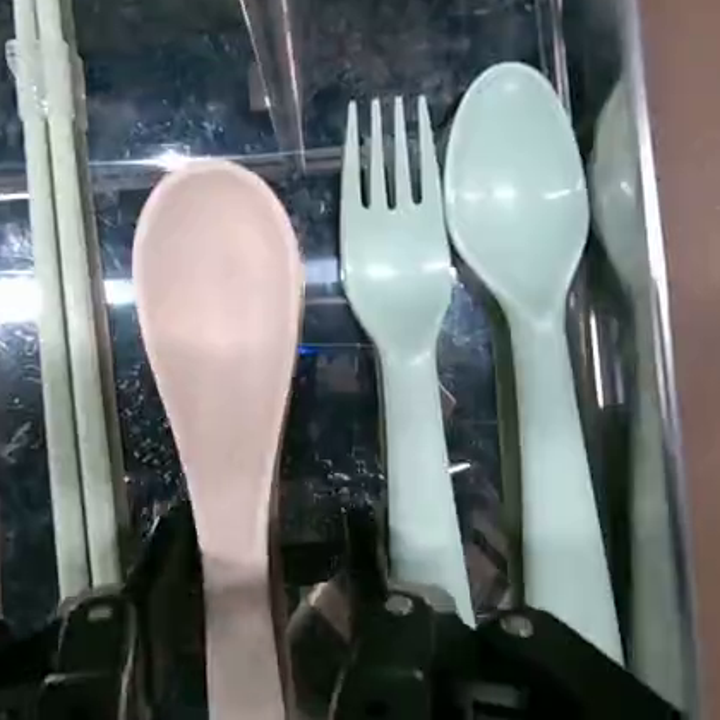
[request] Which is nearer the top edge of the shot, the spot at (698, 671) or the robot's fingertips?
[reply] the robot's fingertips
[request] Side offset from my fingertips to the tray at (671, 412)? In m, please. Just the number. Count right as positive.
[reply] +0.086
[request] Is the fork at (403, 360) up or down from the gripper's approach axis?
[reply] up
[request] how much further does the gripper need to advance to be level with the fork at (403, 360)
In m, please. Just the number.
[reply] 0.005
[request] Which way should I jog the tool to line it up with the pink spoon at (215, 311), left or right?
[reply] left
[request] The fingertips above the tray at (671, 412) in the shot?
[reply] no
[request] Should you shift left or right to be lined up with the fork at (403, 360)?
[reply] right
